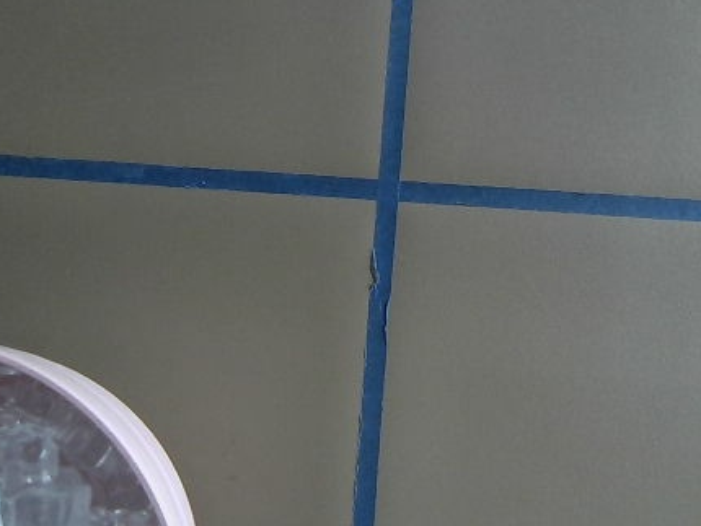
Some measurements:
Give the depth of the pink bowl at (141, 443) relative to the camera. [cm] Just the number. 29.1
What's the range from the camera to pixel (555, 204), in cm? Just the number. 34.7
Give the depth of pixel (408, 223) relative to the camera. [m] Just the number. 0.355
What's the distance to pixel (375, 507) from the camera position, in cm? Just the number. 35.7
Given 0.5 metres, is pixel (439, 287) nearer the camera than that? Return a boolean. True
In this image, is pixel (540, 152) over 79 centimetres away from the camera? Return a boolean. False
